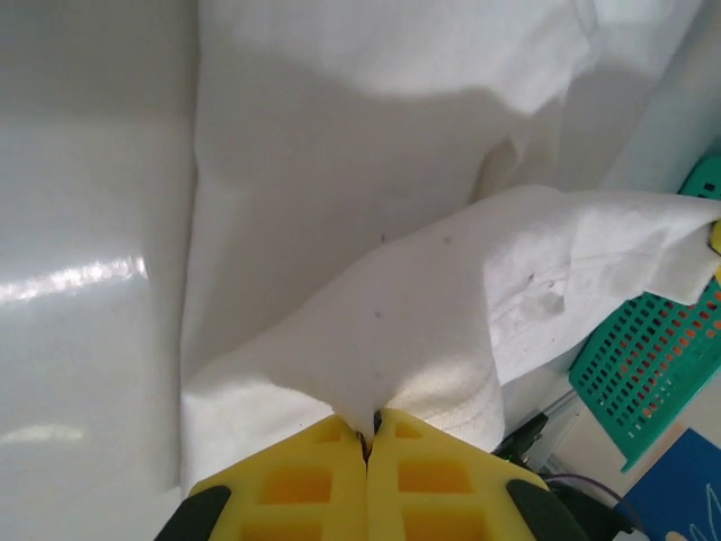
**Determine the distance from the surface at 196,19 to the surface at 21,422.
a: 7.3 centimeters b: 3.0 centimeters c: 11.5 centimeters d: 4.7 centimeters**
c

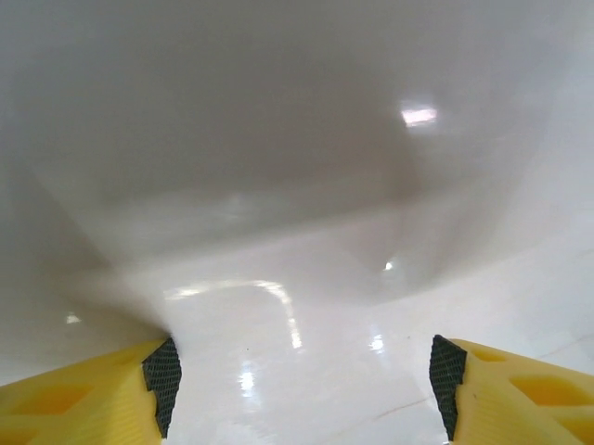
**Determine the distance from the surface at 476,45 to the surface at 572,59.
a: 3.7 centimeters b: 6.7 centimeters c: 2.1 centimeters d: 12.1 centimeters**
c

